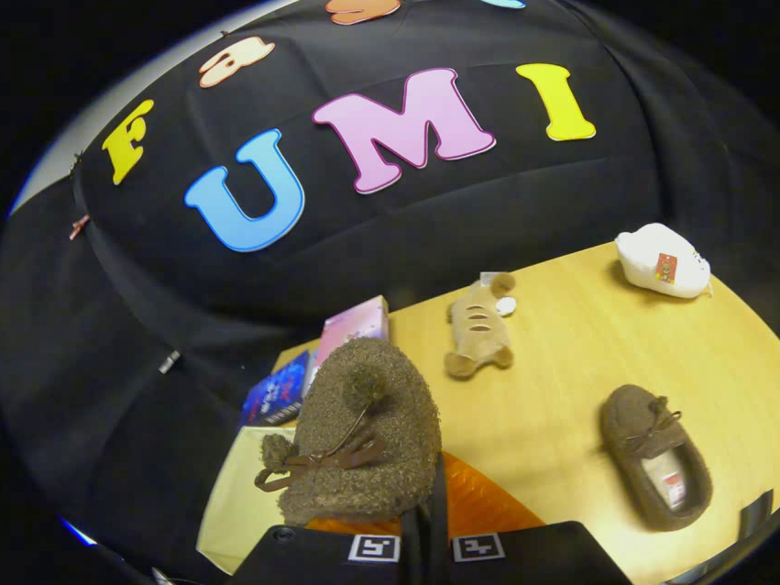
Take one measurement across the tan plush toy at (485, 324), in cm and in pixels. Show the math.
Real span ≈ 9.7 cm
Endpoints: (451, 323), (505, 325)
Span in the image = √((505 - 451)² + (325 - 323)²) = 54 px
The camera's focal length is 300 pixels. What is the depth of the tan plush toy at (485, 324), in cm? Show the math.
Distance from the camera = focal length × real span / span in the image = 300 × 9.7 / 54 = 53.9 cm
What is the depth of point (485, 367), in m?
0.52
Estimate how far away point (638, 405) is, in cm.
29.0
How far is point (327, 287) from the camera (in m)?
0.79
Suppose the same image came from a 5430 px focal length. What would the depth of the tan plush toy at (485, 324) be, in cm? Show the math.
Distance from the camera = focal length × real span / span in the image = 5430 × 9.7 / 54 = 975.4 cm
